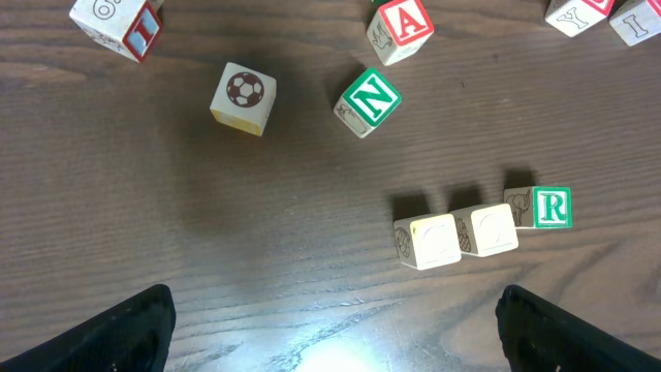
Question: In which lateral direction, left or right, does the cube at (370, 98) sit relative to the gripper?
Answer: Right

Question: From what the wrist cam shows, up or down to be dead-on the cube at (370, 98)?
Answer: Up

Question: In gripper-forward terms, how far away is the cube at (370, 98) from the tips?
Answer: 139 mm

